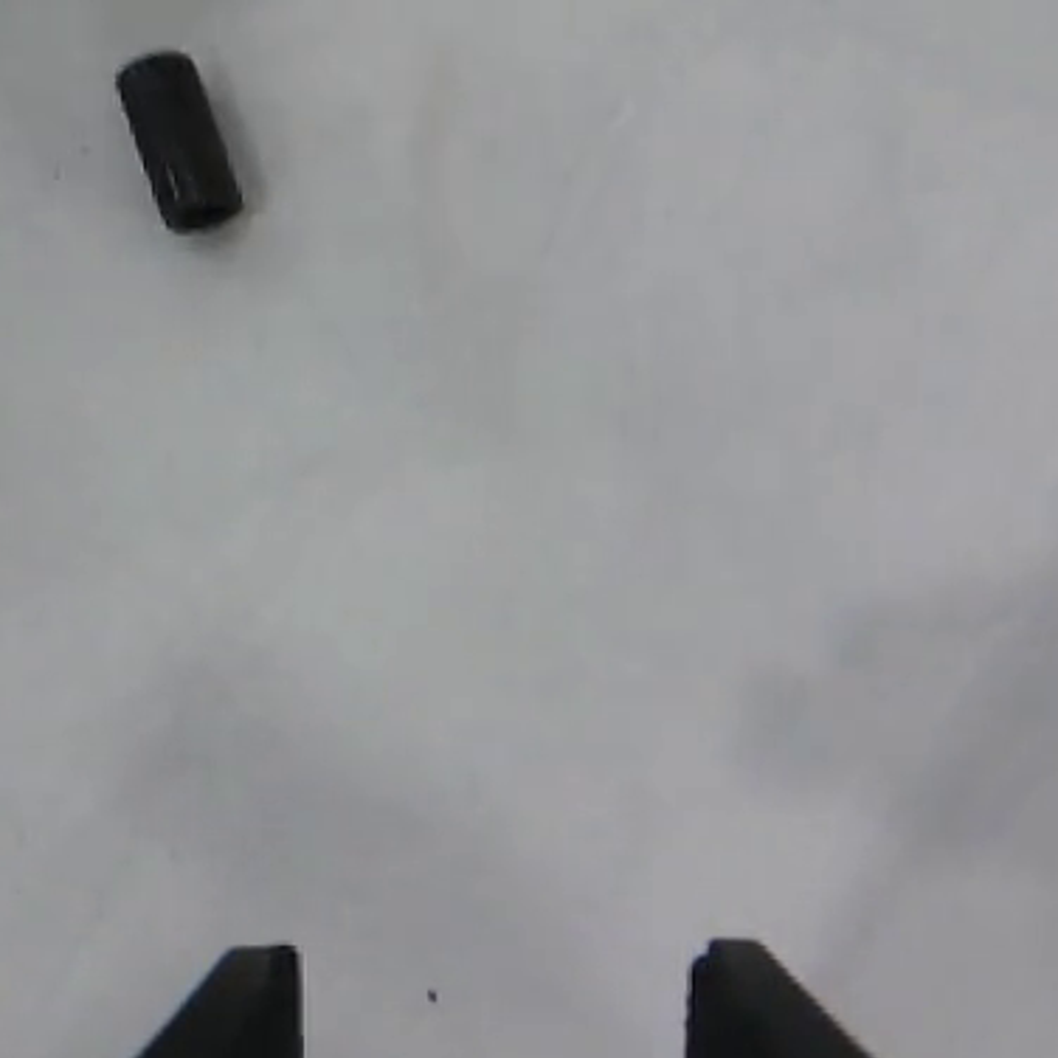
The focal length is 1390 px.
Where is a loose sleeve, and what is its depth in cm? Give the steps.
Pixel: (178, 142)
Edges: (137, 156), (220, 127)
Size in pixels = sqrt((220 - 137)^2 + (156 - 127)^2) = 88 px
True size ≈ 1.8 cm
Depth = focal length * true size / size in pixels = 1390 * 1.8 / 88 = 28.4 cm
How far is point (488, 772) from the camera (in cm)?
29.9
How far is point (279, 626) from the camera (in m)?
0.302
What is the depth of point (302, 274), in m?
0.303
